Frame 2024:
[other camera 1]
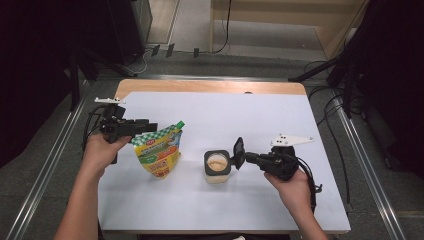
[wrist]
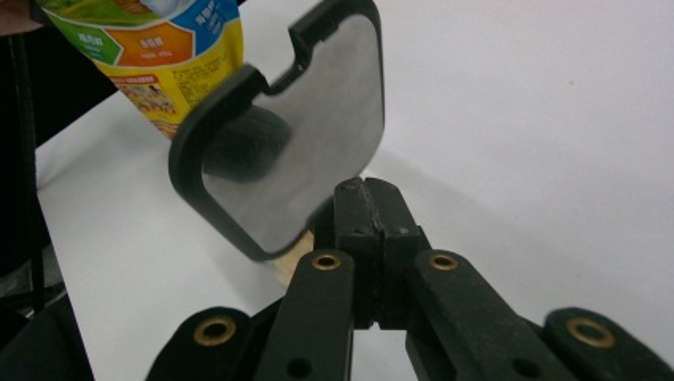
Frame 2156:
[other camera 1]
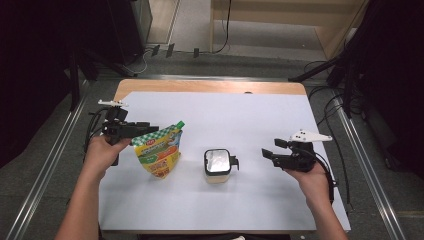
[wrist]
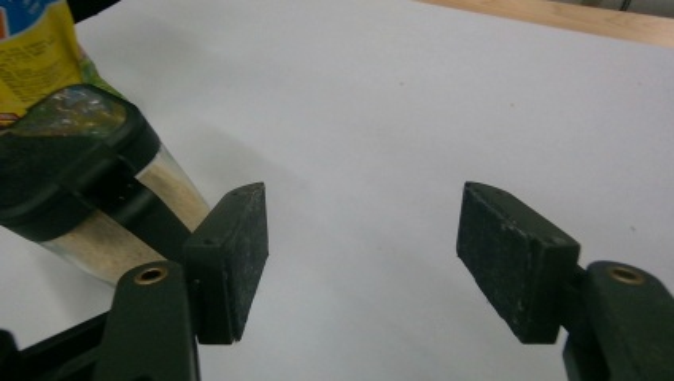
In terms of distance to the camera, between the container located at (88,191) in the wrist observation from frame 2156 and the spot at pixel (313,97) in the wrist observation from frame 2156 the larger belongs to the spot at pixel (313,97) in the wrist observation from frame 2156.
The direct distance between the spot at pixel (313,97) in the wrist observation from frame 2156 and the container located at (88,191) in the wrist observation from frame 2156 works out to 19.1 centimetres.
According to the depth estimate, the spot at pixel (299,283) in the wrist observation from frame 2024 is 6.6 centimetres from the camera.
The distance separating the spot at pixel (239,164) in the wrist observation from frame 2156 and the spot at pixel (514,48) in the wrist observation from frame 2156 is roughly 24.4 centimetres.
